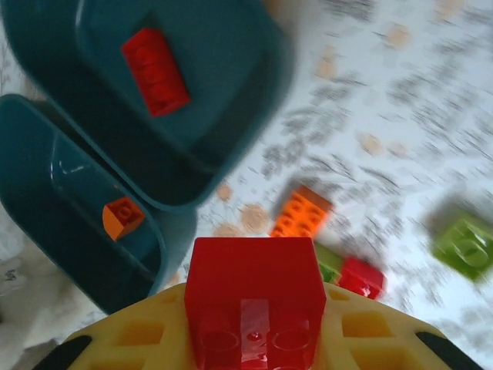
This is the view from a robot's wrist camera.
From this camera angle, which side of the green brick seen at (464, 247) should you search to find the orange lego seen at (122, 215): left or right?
left
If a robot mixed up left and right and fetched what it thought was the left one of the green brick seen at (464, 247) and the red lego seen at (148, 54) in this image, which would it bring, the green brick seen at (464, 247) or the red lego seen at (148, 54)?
the green brick
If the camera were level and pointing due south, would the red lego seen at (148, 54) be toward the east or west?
east
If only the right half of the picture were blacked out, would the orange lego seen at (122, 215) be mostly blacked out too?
no
